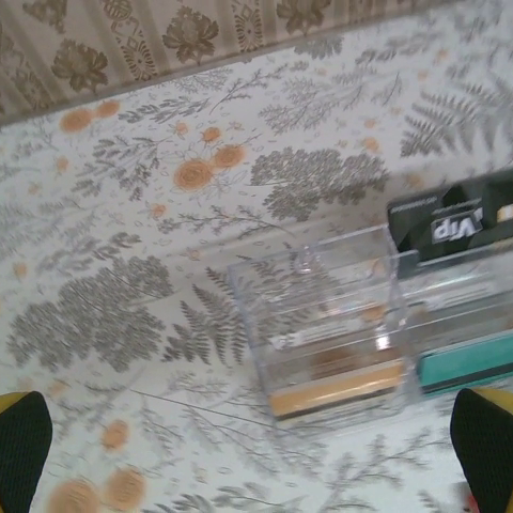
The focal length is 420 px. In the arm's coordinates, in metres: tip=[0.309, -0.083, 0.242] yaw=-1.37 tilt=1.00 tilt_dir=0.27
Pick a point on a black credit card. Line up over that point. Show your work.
Black credit card: at (467, 214)
Spot straight below the gripper: (285, 473)
Gap right in the picture: about 0.123 m
Gap up in the picture: about 0.132 m
Picture right, in the arm's axes = (cos(yaw), sin(yaw)) = (cos(-1.37), sin(-1.37)) = (0.199, -0.980)
Picture up, in the arm's axes = (-sin(yaw), cos(yaw)) = (0.980, 0.199)
Move = gap right * picture right + gap up * picture up = 0.123 * (0.199, -0.980) + 0.132 * (0.980, 0.199) = (0.154, -0.094) m
Target = tip + move = (0.309, -0.083) + (0.154, -0.094) = (0.463, -0.177) m
Distance to move = sqrt(0.154^2 + (-0.094)^2) = 0.180 m
Already lined up (within 0.02 m)? 0.180 >= 0.02, so no
